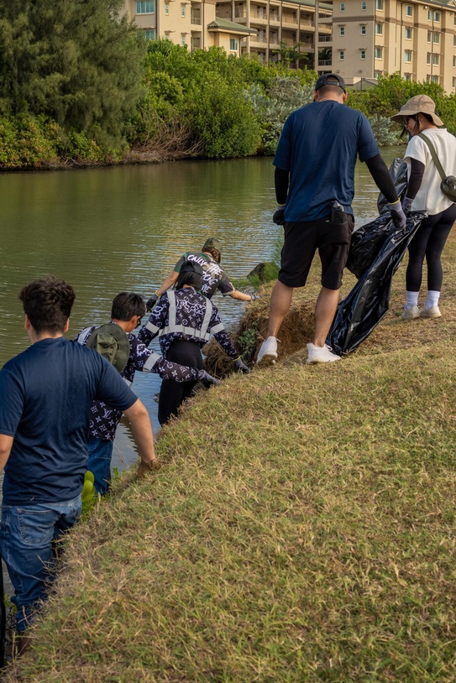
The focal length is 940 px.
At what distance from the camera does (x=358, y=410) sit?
235 inches

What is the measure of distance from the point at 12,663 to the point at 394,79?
7117 cm

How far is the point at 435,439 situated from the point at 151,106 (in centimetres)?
4533

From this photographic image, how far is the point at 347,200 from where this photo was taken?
7064 millimetres

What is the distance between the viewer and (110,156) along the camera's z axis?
151 ft

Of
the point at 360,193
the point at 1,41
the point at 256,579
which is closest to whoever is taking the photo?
the point at 256,579

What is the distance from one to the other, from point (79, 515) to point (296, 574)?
1.31 m

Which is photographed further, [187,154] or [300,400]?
[187,154]

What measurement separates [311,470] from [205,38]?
72.0m

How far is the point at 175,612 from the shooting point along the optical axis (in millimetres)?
3760

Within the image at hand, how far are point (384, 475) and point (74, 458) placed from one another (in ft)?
5.24

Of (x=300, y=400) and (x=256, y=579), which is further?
(x=300, y=400)

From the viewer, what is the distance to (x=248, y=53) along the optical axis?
71.5 metres

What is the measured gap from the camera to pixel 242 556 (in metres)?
4.15

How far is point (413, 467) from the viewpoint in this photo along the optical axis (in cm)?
501

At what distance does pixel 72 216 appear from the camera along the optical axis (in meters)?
24.7

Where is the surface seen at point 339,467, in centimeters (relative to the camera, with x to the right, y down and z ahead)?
(60, 67, 509)

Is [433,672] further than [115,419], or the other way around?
[115,419]

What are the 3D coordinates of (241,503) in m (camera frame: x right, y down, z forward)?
(0.07, 0.80, 4.72)

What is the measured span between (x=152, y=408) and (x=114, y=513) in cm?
445

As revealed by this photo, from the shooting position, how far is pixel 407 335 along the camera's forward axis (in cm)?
815

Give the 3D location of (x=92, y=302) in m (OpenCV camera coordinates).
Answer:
(-1.98, -0.57, 13.70)

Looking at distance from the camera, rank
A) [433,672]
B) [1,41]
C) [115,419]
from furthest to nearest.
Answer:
[1,41] > [115,419] > [433,672]
